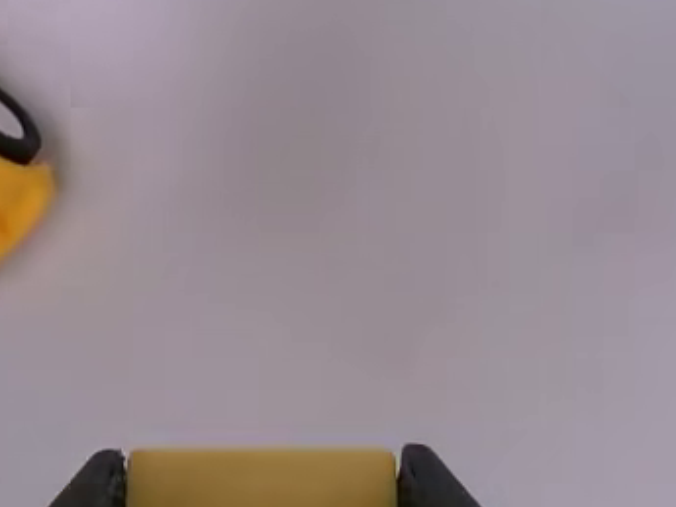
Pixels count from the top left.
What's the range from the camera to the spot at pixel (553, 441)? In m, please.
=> 0.234 m from the camera.
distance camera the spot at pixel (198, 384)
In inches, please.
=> Looks like 8.5 in.
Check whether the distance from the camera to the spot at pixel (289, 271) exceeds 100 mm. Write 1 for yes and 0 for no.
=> 1
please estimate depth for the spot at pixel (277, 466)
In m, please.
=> 0.088 m.
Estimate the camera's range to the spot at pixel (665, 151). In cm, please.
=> That's 20.3 cm.
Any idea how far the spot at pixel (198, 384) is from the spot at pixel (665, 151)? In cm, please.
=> About 13.8 cm.
